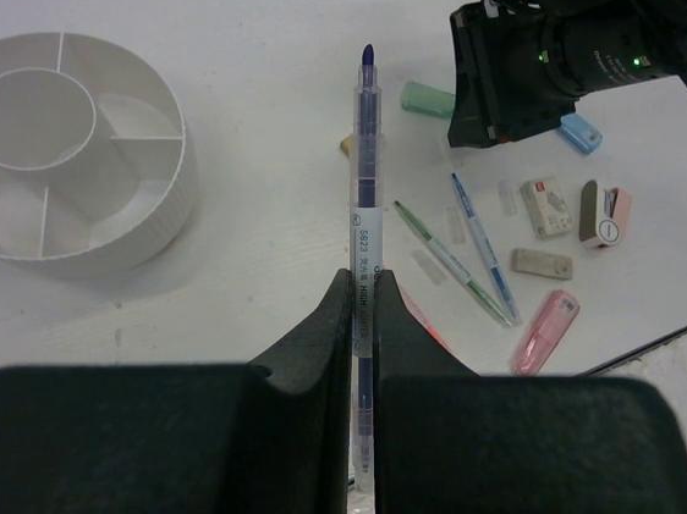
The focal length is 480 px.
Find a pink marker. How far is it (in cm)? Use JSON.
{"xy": [551, 324], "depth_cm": 40.7}
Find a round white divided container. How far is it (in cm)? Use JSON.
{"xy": [93, 162], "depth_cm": 27.6}
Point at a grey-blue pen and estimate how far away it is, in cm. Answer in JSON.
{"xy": [476, 227], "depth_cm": 42.1}
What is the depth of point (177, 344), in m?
0.349
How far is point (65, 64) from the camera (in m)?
0.296
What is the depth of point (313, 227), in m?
0.396
